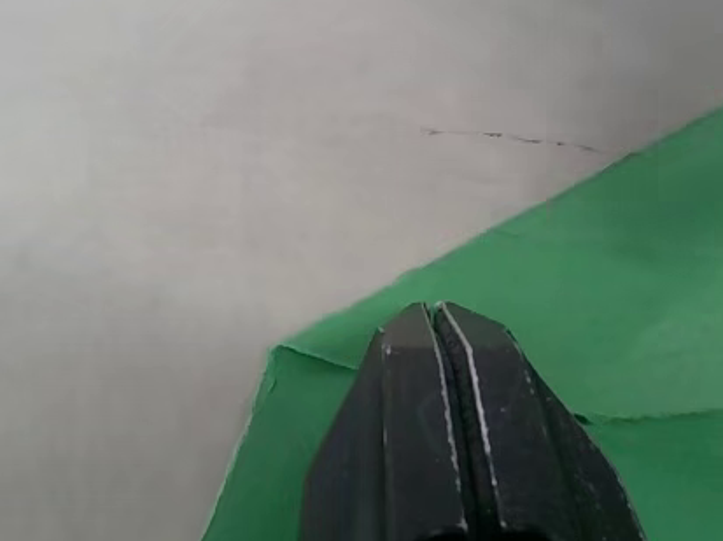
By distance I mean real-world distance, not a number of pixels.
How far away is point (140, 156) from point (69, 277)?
2.5 cm

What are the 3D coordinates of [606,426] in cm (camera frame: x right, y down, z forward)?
(3.3, 2.1, 9.3)

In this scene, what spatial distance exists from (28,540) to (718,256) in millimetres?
106

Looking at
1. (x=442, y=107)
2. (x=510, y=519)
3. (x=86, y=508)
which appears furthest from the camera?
(x=442, y=107)

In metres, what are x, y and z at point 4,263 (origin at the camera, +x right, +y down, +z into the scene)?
(-0.056, -0.001, 0.109)

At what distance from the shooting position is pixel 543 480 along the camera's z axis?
0.198 ft

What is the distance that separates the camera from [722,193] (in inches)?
4.32

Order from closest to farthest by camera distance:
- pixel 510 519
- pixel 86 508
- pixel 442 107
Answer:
1. pixel 510 519
2. pixel 86 508
3. pixel 442 107

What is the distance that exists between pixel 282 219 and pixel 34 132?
0.157 feet

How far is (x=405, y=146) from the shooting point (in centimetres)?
12.2

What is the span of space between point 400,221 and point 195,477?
0.051 m

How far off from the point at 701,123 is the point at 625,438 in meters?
0.061

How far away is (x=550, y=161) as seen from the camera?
0.121 m

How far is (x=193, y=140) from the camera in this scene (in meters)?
0.121

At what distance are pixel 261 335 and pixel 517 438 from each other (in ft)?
0.166

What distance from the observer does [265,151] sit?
121 millimetres

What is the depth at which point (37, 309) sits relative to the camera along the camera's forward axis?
105 millimetres

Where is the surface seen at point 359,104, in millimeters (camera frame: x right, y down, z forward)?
(0, -30, 126)

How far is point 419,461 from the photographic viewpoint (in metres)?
0.062

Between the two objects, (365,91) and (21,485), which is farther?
(365,91)

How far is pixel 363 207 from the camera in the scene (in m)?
0.116

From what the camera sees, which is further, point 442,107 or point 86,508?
point 442,107
